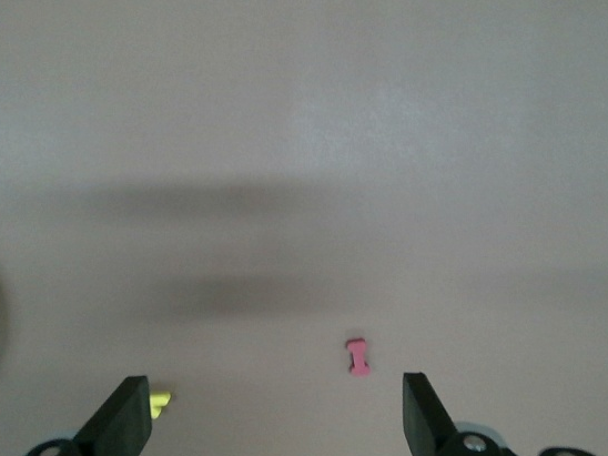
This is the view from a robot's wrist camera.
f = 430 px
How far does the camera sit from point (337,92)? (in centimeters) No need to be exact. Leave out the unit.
35
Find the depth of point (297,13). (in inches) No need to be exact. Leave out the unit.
13
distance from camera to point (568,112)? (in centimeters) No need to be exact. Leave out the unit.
35
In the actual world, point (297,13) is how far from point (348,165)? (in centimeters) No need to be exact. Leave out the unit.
13
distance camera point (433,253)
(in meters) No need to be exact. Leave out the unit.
0.37
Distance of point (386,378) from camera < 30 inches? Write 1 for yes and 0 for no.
1
